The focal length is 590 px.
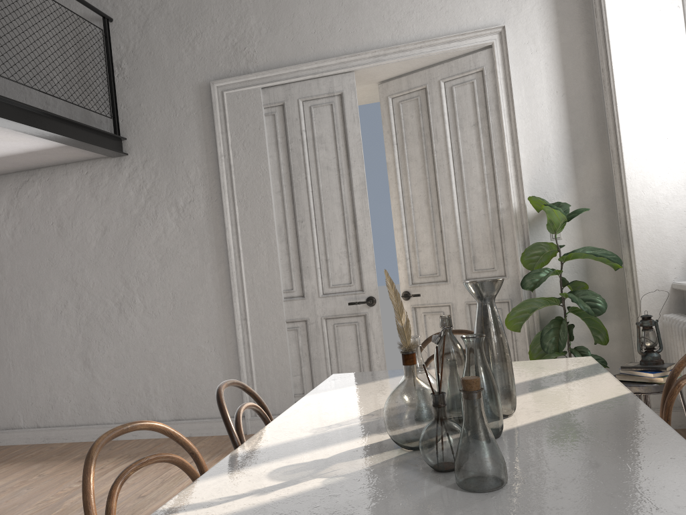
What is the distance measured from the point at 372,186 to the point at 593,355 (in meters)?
42.3

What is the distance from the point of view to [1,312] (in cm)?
546

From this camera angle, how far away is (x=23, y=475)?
4.40 m

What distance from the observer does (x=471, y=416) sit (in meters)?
1.16

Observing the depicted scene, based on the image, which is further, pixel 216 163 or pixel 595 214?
pixel 216 163

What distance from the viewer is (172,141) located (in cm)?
506

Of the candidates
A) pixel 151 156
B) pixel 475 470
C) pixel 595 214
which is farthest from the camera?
pixel 151 156

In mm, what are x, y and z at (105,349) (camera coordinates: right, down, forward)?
(-2086, 764, 5219)

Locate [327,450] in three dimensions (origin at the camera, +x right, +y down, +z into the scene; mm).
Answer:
(-40, 479, 1513)

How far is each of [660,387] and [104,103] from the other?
15.6ft

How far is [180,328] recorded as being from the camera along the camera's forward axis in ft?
16.6

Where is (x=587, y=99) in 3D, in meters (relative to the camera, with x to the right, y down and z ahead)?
(1.77, -1.18, 4.31)

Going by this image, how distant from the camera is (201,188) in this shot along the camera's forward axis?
5.00m

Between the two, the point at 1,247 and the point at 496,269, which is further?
the point at 1,247

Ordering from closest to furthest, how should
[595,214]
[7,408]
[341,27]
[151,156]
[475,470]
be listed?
[475,470], [595,214], [341,27], [151,156], [7,408]

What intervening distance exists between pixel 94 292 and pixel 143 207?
88 centimetres

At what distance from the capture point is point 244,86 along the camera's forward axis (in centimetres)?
490

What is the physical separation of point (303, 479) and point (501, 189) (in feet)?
11.7

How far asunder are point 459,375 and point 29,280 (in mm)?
4948

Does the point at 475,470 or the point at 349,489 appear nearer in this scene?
the point at 475,470

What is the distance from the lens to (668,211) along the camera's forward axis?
386cm

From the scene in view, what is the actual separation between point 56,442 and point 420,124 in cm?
423

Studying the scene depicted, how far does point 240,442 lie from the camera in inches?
67.8
